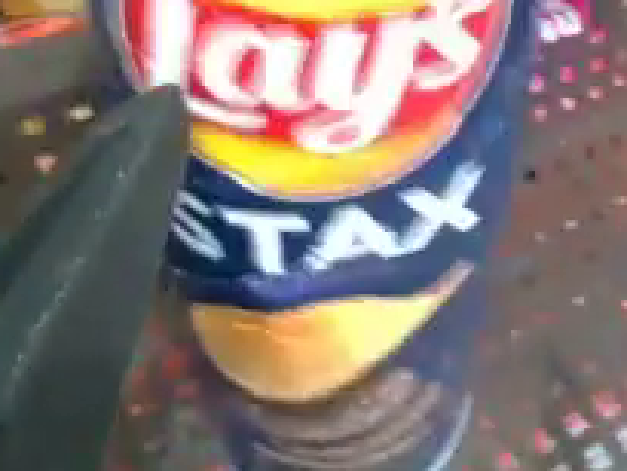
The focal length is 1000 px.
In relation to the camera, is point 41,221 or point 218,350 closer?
point 41,221

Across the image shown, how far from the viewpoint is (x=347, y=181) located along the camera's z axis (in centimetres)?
14.2

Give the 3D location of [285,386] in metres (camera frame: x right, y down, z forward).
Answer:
(-0.004, 0.029, 0.202)

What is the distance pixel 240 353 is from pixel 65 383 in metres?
0.104

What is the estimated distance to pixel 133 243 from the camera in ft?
0.346

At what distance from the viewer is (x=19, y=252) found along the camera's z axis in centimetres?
9.5

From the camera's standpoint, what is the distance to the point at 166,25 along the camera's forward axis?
0.396 ft

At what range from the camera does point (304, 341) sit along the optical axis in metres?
0.183

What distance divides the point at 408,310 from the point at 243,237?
41 millimetres

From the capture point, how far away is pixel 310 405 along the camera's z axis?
0.208 meters

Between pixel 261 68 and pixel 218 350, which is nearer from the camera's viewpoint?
pixel 261 68

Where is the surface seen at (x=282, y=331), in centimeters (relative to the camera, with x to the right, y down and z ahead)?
(-0.5, 1.7, 18.2)

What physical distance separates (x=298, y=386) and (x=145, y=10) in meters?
0.100

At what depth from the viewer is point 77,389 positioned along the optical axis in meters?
0.094

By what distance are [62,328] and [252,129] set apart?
0.161 feet

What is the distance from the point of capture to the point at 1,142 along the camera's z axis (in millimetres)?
252

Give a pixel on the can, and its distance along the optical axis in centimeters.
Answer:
(313, 117), 13.0 centimeters
